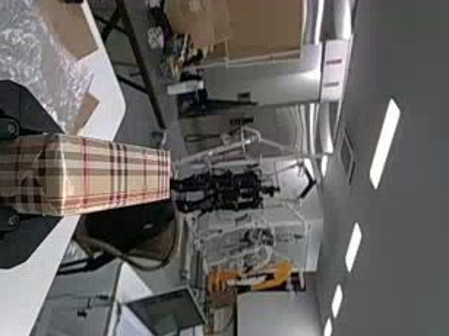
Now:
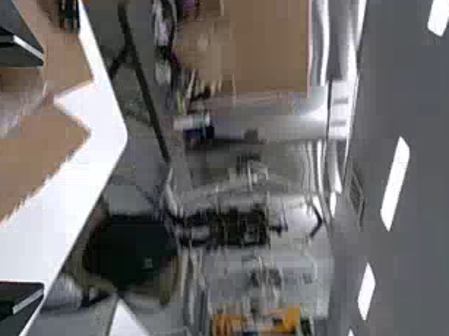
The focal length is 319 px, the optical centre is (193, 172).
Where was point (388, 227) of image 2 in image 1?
[375, 186]
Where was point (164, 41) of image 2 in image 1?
[155, 2]
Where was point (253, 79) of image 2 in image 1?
[246, 40]
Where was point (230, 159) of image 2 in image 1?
[223, 124]
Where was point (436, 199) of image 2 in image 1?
[422, 158]
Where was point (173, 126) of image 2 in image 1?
[167, 92]
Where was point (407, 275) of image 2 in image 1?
[391, 230]
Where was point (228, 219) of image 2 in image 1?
[222, 182]
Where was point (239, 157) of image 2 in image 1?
[232, 120]
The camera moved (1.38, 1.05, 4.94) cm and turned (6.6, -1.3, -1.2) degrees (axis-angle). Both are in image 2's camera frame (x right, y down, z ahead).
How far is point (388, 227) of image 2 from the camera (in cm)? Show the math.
Same point in image 1: (375, 186)
Lens distortion: small
Corrected for the turn = (375, 186) rotated by (-6.6, 1.3, 1.2) degrees = (386, 228)
Parallax in x = 386 - 388 = -2 px, too small to triangulate
Depth ≈ 407.4 cm
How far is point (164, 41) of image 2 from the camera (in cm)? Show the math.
Same point in image 1: (155, 2)
Lens distortion: small
Corrected for the turn = (155, 2) rotated by (-6.6, 1.3, 1.2) degrees = (167, 46)
Parallax in y = 46 - 41 = 5 px, too small to triangulate
Depth ≈ 153.8 cm
